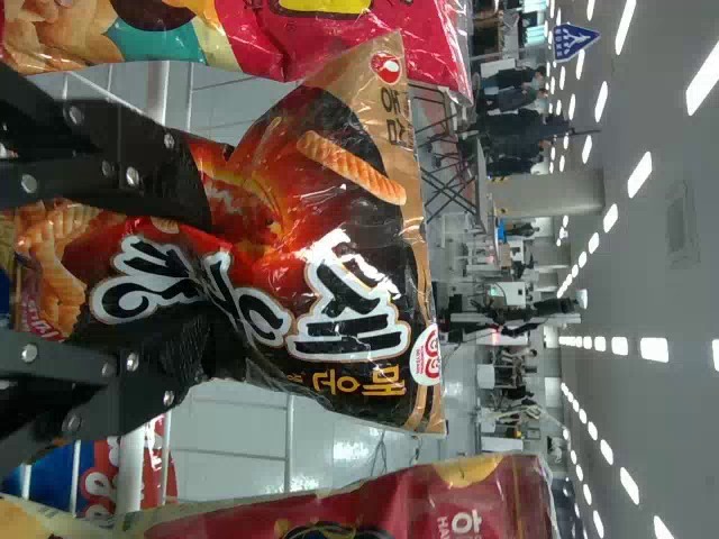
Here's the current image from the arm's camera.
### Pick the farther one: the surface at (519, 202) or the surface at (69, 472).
The surface at (519, 202).

